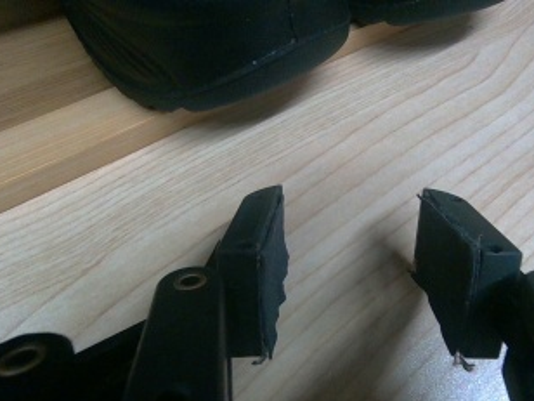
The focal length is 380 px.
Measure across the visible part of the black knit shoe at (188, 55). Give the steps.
True size ≈ 7.8 cm
Edge pixels: (92, 55), (328, 55)
Size in pixels = 328 - 92 = 236 px
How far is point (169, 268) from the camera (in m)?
0.107
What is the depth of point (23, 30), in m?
0.145
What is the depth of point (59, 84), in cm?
13.2
